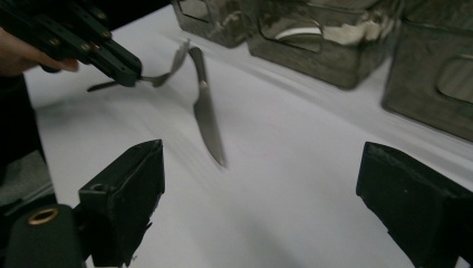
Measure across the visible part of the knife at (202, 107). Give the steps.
Physical size ≈ 2.0 cm
Opposite edges: (194, 109), (211, 105)
Size in pixels = √((211 - 194)² + (109 - 105)²) = 17 px
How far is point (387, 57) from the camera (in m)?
0.25
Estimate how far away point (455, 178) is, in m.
0.16
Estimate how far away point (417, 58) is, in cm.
16.5
